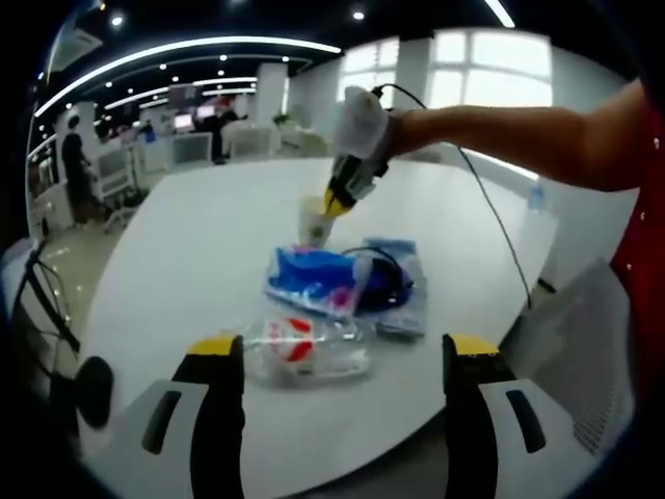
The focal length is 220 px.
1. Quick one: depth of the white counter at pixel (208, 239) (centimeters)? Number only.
39.0
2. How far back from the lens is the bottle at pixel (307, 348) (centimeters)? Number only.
18.1
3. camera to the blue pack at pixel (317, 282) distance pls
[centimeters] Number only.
27.3
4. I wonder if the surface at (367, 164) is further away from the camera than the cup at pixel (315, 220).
nope
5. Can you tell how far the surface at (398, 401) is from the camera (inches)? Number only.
7.1
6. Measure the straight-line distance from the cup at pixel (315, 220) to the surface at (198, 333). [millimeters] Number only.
241
